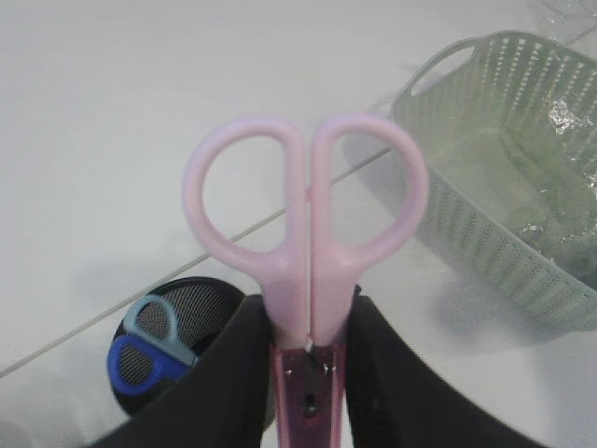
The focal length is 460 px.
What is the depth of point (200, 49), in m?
0.527
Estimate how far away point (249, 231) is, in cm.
39.3
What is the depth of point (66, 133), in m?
0.475
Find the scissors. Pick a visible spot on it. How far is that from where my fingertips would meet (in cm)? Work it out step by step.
Where the fingertips would meet: at (307, 329), depth ~ 12.0 cm
Scissors: at (173, 358), depth ~ 25.5 cm
Ahead = object depth - fingertip depth = 25.5 - 12.0 = 13.5 cm
Right of the fingertips ~ -7.2 cm
Down from the fingertips ~ 5.1 cm
Distance = sqrt(ahead**2 + right**2 + down**2) = sqrt(13.5**2 + (-7.2)**2 + 5.1**2) = 16.1 cm
